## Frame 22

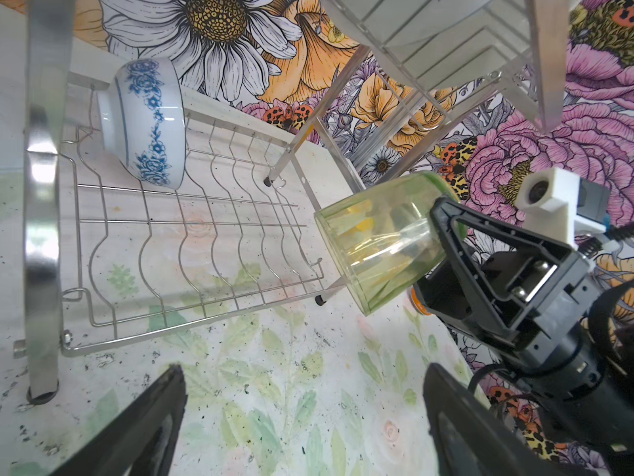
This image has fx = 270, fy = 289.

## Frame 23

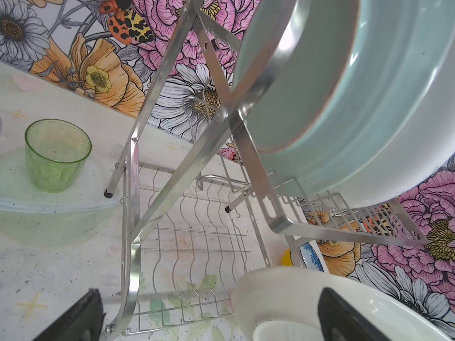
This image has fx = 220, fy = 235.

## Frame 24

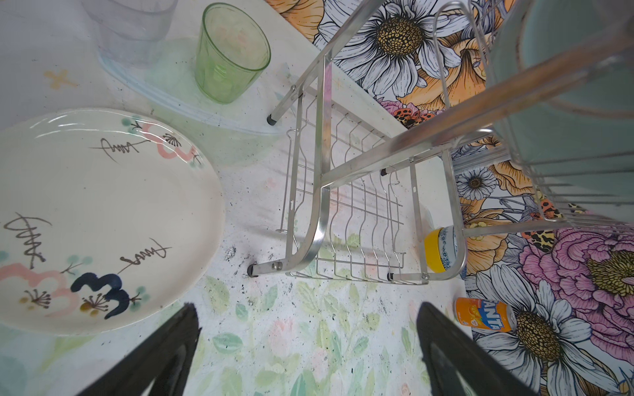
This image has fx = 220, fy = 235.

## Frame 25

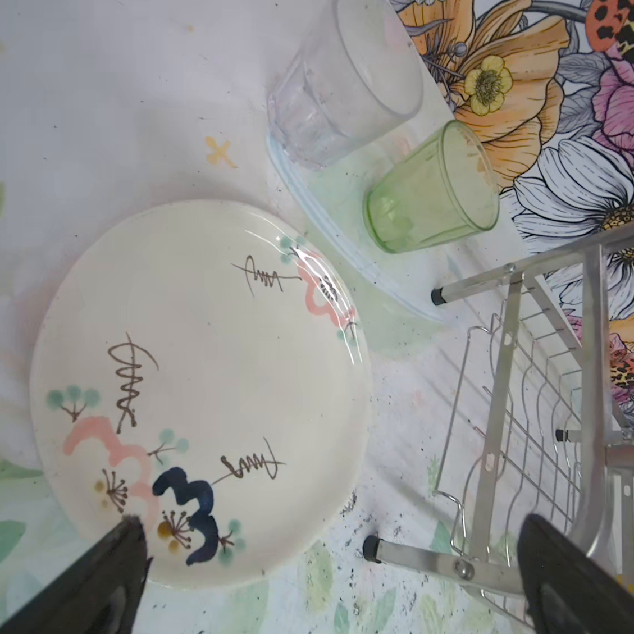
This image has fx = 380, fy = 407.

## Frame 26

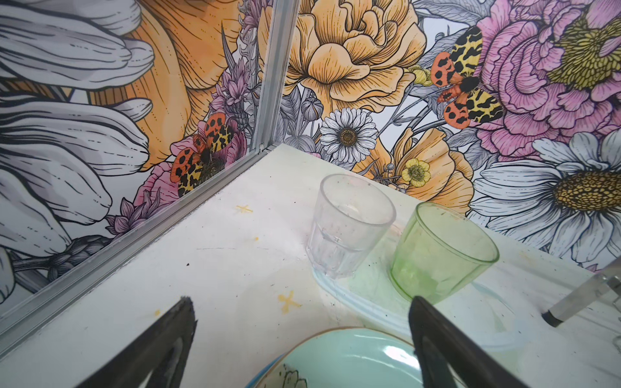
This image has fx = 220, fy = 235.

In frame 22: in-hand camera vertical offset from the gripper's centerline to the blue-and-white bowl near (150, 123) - 61 mm up
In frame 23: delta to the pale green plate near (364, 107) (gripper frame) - 85 mm to the right, 66 mm up, 61 mm forward
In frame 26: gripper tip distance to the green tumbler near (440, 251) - 177 mm
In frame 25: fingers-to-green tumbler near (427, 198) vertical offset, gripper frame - 40 mm up
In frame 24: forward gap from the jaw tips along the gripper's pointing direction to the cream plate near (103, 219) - 123 mm
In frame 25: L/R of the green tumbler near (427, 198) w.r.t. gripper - right
